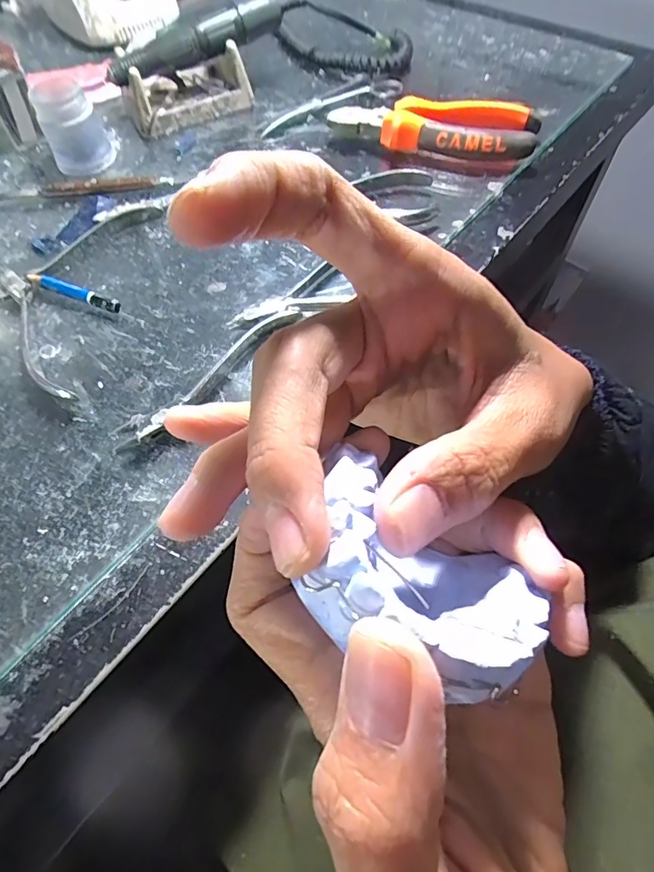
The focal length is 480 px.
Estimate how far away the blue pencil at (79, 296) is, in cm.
29.8
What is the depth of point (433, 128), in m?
0.350
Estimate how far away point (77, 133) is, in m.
0.338
